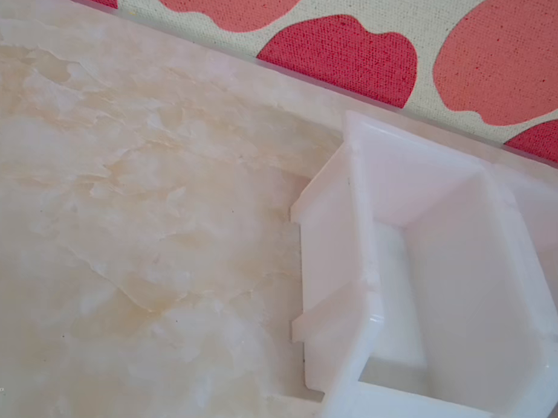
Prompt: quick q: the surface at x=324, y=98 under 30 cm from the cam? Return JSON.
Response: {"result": false}

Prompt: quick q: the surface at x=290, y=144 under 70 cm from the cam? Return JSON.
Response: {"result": true}

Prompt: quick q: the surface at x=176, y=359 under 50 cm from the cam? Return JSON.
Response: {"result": true}

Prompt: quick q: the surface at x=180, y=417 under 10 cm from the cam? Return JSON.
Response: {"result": false}

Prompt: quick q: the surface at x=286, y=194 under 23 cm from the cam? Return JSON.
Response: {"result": false}

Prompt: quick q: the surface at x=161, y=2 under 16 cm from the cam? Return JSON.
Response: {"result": false}

